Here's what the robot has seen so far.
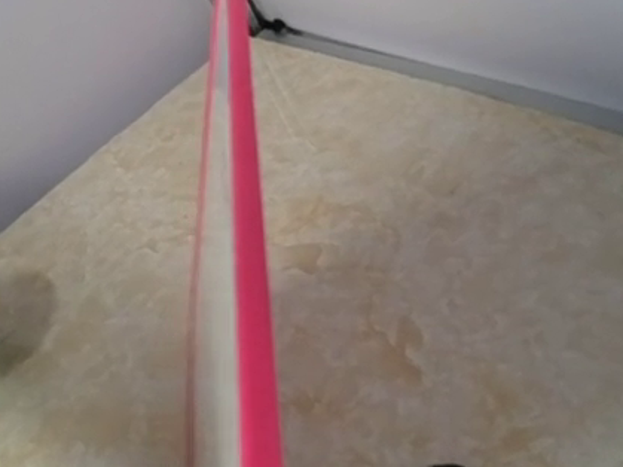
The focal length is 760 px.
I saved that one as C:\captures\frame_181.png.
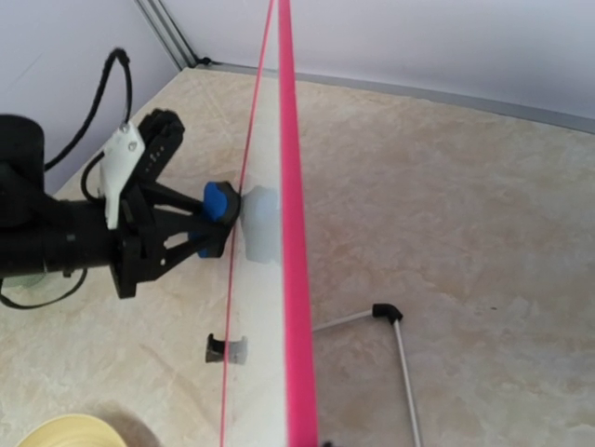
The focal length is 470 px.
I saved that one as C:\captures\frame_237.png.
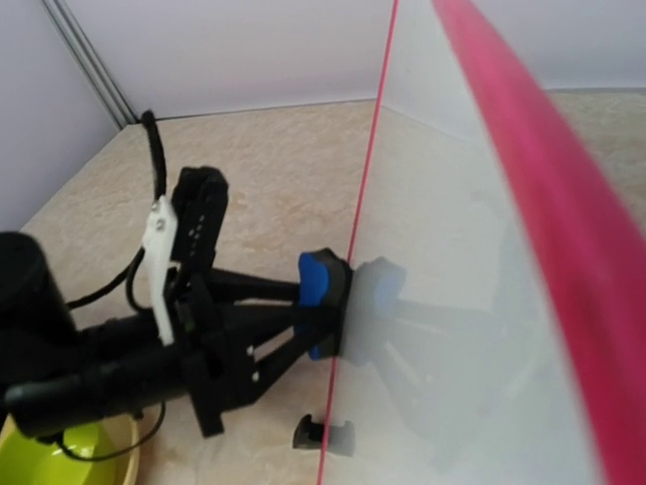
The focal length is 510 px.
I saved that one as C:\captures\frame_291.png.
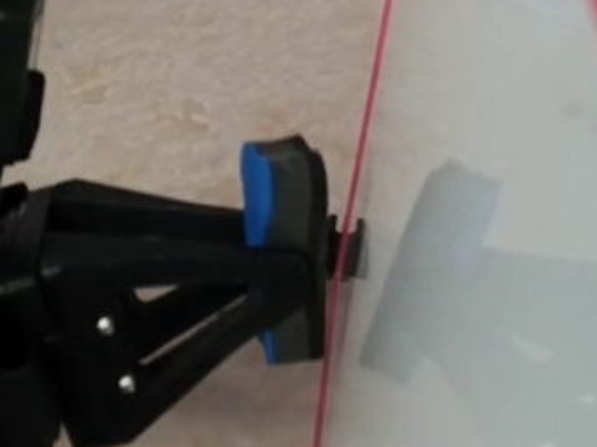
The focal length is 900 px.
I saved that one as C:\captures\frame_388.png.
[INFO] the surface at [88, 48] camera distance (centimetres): 68.4
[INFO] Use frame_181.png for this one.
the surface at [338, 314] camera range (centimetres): 47.8
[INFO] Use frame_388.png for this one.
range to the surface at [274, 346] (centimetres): 27.8
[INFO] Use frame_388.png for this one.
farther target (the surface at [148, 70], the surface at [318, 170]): surface at [148, 70]
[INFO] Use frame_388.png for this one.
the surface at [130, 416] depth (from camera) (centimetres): 26.4
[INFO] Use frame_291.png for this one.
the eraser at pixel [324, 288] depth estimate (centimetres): 31.7
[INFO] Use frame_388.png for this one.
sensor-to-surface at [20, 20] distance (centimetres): 23.0
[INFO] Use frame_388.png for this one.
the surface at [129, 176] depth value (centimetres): 54.3
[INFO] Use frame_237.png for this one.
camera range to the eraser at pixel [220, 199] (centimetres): 40.9
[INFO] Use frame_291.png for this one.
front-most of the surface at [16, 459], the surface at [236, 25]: surface at [16, 459]
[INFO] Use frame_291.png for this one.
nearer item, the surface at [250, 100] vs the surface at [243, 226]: surface at [243, 226]
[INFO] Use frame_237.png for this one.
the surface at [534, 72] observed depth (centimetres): 44.5
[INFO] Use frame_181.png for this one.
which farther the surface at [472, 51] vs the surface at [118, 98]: surface at [118, 98]
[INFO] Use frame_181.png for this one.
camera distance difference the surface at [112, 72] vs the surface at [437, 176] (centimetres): 28.1
